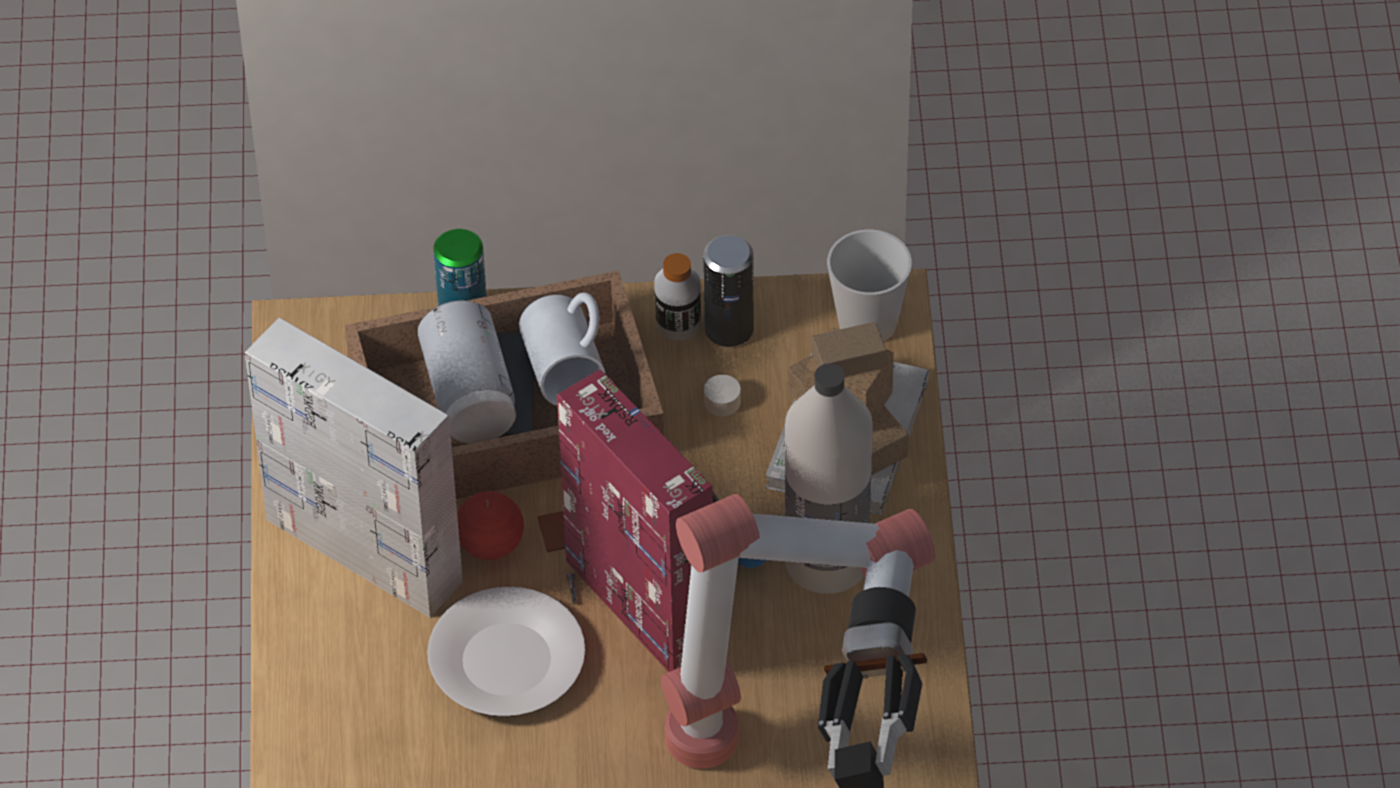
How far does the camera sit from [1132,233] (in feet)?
21.916

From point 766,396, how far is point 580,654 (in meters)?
0.399

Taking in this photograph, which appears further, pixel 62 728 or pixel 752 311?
pixel 62 728

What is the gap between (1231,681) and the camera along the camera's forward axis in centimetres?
624.0

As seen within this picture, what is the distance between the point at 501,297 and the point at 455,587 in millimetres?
341

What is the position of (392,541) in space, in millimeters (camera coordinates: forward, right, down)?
(5218, -315, 151)

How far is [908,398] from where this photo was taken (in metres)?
5.425

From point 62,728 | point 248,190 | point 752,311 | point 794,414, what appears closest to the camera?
point 794,414

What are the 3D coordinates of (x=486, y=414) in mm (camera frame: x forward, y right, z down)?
(5325, -223, 21)

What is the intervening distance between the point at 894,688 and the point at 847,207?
1344mm

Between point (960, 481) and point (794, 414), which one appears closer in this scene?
point (794, 414)

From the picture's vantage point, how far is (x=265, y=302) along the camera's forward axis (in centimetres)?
554.5

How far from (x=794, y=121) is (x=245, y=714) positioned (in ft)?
3.370

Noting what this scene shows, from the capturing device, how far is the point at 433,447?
5091 millimetres

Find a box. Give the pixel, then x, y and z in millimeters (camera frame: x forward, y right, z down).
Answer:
(851,349), at (5288, 157, -46)

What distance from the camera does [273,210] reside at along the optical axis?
5964 mm

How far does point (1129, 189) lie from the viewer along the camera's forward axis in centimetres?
672.6

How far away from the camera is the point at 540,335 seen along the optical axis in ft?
17.623
